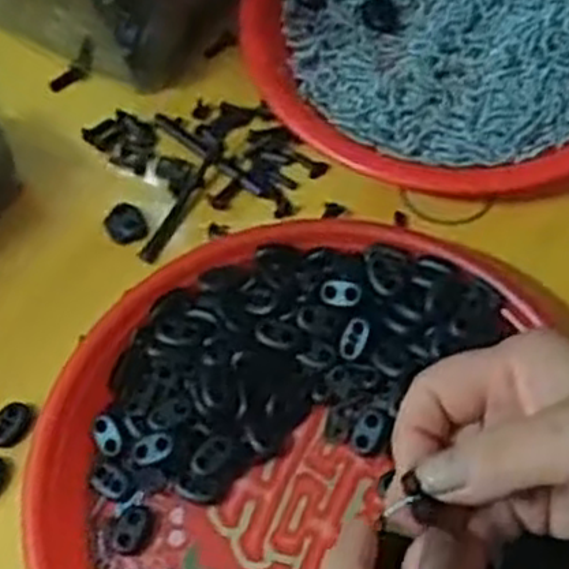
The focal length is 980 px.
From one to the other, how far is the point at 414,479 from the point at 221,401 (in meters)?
0.120

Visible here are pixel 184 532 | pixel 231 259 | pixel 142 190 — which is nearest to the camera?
pixel 184 532

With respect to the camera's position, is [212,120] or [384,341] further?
[212,120]

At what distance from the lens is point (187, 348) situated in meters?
0.443

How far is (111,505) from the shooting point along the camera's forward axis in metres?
0.426

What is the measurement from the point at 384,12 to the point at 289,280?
19.1 cm

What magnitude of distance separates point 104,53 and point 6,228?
0.104 metres

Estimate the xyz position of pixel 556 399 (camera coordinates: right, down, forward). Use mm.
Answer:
(91, 39, 325)

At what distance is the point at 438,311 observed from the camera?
1.413 feet

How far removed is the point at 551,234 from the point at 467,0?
6.05 inches

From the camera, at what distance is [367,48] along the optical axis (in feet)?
1.766

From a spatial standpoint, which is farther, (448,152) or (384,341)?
(448,152)

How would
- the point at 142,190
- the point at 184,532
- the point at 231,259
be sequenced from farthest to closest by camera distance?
the point at 142,190, the point at 231,259, the point at 184,532

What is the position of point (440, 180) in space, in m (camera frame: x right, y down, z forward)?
(0.077, -0.051, 0.481)

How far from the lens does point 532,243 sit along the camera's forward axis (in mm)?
469

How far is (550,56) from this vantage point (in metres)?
0.512

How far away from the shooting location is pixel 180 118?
52.7cm

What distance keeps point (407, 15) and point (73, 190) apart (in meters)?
0.209

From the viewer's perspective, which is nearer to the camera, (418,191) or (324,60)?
(418,191)

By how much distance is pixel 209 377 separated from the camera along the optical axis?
0.435 meters

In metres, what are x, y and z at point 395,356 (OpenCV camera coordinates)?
(0.049, 0.032, 0.433)

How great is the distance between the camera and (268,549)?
0.414 metres

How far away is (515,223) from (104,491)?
23.1cm
